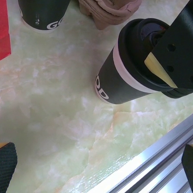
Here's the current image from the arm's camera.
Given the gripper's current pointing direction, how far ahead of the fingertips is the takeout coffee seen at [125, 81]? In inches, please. ~3.9 inches.
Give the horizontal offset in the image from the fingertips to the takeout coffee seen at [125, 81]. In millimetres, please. Right by 28 millimetres.
